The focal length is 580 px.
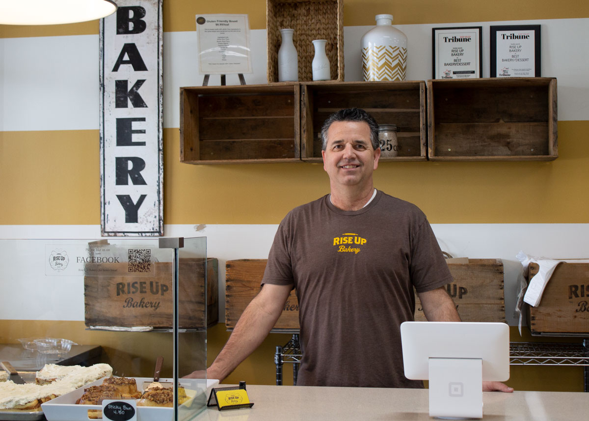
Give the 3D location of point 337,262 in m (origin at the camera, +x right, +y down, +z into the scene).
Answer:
(0.15, 0.17, 1.96)

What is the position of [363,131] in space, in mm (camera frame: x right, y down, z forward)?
(246, -278, 2051)

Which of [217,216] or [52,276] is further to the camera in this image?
[217,216]

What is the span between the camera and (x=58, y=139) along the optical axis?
3.19 m

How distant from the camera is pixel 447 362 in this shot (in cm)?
136

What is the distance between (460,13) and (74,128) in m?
2.13

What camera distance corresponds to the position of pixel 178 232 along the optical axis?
310 cm

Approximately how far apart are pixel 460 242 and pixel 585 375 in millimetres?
816

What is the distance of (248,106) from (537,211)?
1.56m

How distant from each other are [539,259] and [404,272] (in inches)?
41.1

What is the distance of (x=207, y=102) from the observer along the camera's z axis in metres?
3.06

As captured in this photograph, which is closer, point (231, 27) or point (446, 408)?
point (446, 408)

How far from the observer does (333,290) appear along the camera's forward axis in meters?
1.95

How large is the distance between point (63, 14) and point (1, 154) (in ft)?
6.08

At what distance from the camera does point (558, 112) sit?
285 cm

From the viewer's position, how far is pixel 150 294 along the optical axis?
1242 millimetres

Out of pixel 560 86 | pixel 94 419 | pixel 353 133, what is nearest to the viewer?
pixel 94 419

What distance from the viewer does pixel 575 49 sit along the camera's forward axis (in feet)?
9.38

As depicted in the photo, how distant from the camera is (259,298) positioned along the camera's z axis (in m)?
2.05

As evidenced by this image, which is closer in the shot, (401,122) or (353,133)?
(353,133)

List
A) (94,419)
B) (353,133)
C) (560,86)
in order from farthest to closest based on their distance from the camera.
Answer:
(560,86) → (353,133) → (94,419)

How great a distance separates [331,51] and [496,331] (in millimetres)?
1981

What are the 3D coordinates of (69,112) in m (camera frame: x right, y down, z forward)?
(-1.24, -0.54, 3.19)
